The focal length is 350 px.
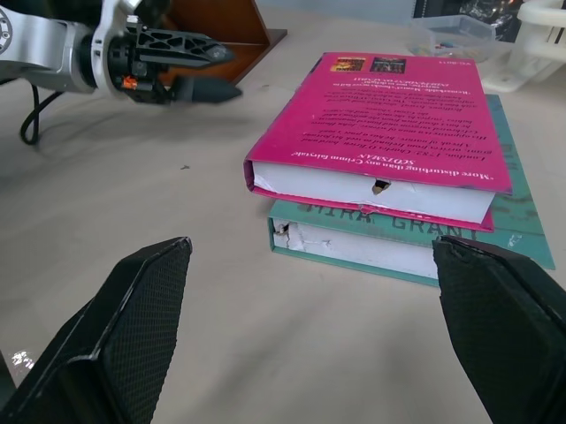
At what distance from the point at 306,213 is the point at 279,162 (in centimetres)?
3.7

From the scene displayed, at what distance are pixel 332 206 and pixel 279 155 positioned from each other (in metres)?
0.048

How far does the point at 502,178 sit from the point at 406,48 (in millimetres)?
456

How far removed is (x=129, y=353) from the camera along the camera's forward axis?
63 millimetres

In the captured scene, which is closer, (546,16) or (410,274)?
(410,274)

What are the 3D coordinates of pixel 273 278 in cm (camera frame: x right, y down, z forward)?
(-0.3, 4.3, 22.8)

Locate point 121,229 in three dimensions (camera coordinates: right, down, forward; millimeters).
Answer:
(-122, 13, 272)

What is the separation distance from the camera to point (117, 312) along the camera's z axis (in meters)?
0.063

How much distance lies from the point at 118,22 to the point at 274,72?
24.9cm

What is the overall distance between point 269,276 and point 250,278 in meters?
0.012

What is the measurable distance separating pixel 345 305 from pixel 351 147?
0.100m

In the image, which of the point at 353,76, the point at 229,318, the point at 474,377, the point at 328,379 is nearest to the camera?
the point at 474,377

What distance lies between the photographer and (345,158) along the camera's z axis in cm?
21.9

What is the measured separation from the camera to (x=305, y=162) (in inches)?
8.63

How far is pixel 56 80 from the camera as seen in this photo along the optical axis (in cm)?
31.4

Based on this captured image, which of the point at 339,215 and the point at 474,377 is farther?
the point at 339,215

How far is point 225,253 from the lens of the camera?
24.7 centimetres

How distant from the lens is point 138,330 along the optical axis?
0.067 metres

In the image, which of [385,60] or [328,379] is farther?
[385,60]

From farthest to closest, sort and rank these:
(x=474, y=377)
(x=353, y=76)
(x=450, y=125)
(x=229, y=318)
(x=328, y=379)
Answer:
(x=353, y=76) → (x=450, y=125) → (x=229, y=318) → (x=328, y=379) → (x=474, y=377)

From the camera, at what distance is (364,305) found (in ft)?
0.684

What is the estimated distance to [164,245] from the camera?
0.301 ft

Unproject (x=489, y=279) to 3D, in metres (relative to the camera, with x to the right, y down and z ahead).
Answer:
(0.044, 0.014, 0.072)
